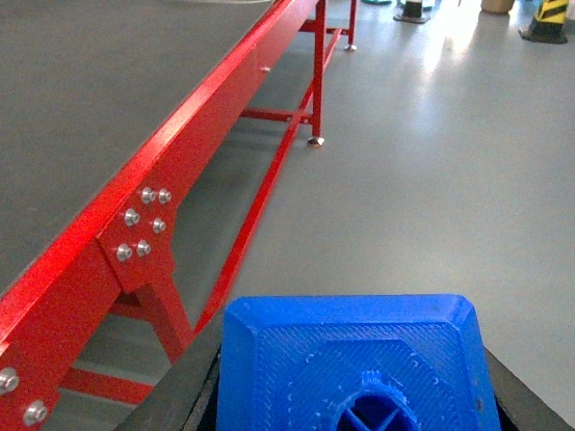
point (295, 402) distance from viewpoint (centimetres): 6
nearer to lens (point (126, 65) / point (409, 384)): point (409, 384)
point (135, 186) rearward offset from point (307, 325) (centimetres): 43
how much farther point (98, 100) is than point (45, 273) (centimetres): 28
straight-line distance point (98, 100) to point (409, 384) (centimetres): 71
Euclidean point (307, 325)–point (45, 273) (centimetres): 39
